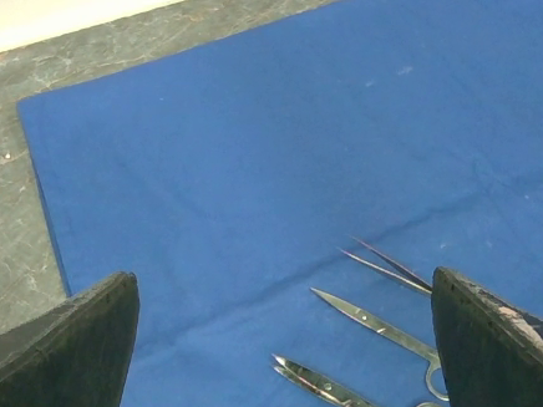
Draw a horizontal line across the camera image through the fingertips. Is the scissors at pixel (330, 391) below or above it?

Below

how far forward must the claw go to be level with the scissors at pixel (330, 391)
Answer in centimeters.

7.0cm

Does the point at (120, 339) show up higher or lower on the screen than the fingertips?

Lower

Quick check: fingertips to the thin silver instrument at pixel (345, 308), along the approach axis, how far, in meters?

0.134m

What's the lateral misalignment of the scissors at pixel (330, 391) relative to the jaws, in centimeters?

Right 3.2cm

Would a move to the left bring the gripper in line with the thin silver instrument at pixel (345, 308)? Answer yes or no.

No

